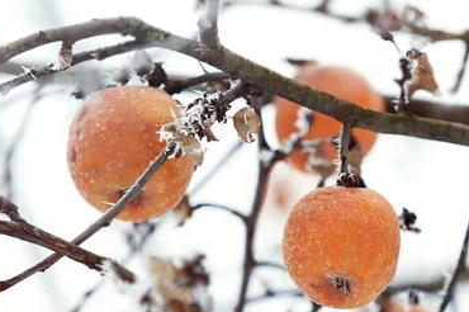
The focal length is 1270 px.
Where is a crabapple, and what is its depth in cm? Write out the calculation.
Location: (126, 151)
Edges: (105, 89), (147, 218)
Size in pixels = sqrt((147 - 105)^2 + (218 - 89)^2) = 136 px
Physical size: about 4.6 cm
Depth = focal length * physical size / size in pixels = 1270 * 4.6 / 136 = 43.0 cm
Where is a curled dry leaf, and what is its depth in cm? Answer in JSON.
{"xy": [171, 289], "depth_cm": 41.9}
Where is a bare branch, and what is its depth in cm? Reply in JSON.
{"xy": [459, 263], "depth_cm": 47.7}
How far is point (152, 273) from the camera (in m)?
0.420
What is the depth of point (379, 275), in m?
0.423
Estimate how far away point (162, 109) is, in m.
0.435
